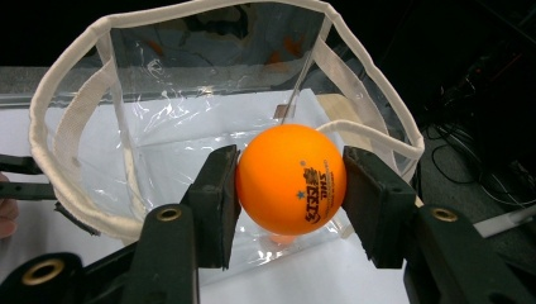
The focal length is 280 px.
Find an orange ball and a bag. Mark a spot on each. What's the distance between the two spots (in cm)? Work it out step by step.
Orange ball: at (291, 170), depth: about 8.0 cm
Bag: at (180, 76), depth: about 36.1 cm
Difference in the image plane: about 16.0 cm
Depth difference = 36.1 - 8.0 = 28.1 cm
Distance = sqrt(difference in the image plane^2 + depth difference^2) = sqrt(16.0^2 + 28.1^2) = 32.3 cm
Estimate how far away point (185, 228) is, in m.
0.062
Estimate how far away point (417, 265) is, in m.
0.066
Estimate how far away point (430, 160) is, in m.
1.494
